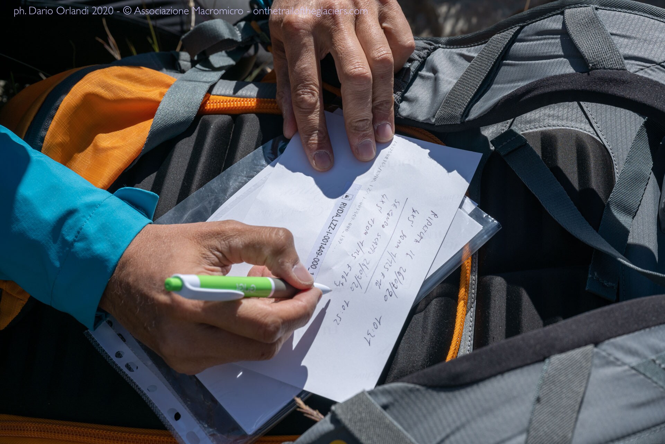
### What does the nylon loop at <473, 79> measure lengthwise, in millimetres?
106

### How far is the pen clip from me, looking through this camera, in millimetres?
328

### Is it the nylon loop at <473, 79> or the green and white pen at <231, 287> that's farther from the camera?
nylon loop

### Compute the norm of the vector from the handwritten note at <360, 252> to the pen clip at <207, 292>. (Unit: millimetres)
145

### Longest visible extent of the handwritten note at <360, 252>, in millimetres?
215

